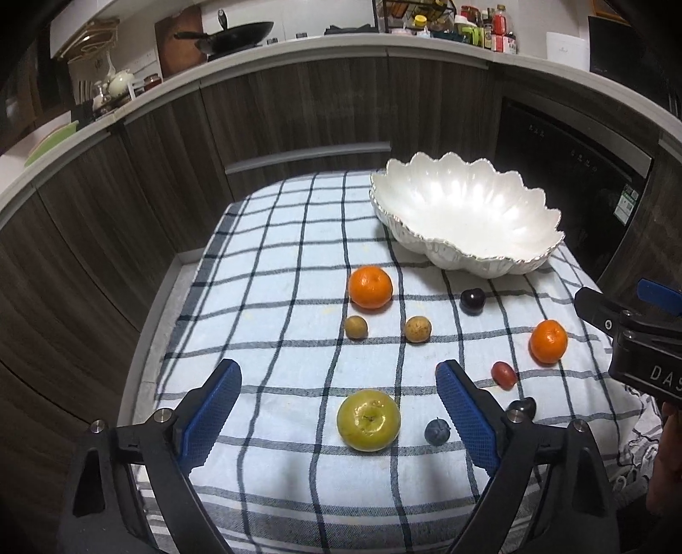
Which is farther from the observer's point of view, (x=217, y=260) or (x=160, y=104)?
(x=160, y=104)

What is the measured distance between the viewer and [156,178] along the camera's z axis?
2.509ft

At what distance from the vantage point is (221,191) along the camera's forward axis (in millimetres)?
861

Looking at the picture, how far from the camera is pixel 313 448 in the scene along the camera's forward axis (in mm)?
186

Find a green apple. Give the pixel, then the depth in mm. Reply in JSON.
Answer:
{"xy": [368, 420], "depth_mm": 163}

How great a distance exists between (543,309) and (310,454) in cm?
29.9

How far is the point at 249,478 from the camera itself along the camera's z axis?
0.551 feet

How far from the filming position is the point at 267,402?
0.708ft

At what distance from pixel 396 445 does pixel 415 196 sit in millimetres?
366

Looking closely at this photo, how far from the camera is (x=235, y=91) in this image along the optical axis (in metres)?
0.59

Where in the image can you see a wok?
(238, 34)

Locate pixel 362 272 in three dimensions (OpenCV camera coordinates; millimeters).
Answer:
(25, -18, 268)

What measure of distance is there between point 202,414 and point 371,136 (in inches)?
35.40

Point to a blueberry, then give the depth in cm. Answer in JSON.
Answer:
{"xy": [436, 431], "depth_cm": 17.4}

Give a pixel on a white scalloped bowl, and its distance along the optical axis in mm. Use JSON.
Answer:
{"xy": [469, 222], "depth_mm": 357}

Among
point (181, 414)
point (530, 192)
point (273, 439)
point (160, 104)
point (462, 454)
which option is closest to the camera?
point (181, 414)

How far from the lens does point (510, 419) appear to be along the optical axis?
62 millimetres

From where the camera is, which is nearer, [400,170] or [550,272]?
[550,272]

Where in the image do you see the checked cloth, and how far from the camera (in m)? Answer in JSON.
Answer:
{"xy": [276, 323], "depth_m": 0.276}

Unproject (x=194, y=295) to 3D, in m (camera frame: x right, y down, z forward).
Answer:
(-0.189, 0.007, 0.308)

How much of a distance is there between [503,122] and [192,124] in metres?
1.06

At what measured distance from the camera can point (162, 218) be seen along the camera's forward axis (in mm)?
904
